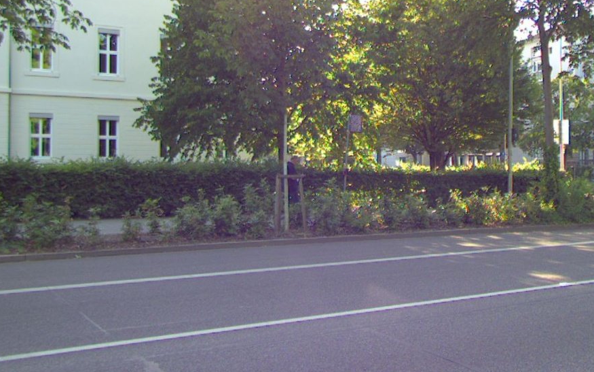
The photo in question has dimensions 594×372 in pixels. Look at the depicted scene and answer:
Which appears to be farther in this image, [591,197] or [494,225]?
[591,197]

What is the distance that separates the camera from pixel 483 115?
2652 cm

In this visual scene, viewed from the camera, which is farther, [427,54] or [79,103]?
[79,103]

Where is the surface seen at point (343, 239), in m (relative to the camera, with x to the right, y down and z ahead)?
(0.96, 1.03, 13.75)

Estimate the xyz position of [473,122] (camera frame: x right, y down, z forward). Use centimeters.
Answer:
(821, -281, 3054)

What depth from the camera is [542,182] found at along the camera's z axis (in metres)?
18.8

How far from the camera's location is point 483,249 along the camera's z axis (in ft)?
37.8

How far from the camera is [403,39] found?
2163 centimetres

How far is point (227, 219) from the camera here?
1397 cm

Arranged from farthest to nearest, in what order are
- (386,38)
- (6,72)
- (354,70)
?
1. (6,72)
2. (386,38)
3. (354,70)

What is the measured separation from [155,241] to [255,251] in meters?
2.08

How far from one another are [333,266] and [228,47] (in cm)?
614

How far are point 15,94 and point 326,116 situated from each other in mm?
15393

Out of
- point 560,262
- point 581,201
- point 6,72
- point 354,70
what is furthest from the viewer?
point 6,72

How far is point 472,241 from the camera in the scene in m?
12.7

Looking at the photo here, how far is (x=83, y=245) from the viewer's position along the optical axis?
11924 mm

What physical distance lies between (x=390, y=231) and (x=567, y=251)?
482cm

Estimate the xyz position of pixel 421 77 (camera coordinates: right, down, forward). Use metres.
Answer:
(4.84, -4.03, 25.50)

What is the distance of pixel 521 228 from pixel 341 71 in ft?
27.5

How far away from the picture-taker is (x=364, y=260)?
10325 millimetres

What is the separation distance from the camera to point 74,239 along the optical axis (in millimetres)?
12292

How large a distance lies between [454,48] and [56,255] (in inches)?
525

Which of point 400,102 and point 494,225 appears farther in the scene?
point 400,102
